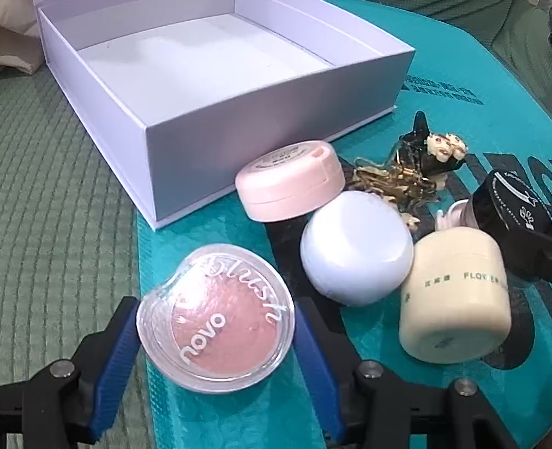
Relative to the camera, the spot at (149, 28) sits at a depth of 27 cm.
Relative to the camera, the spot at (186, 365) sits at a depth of 10 cm.
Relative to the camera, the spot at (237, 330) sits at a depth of 11 cm.
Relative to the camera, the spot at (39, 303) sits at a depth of 12 cm.
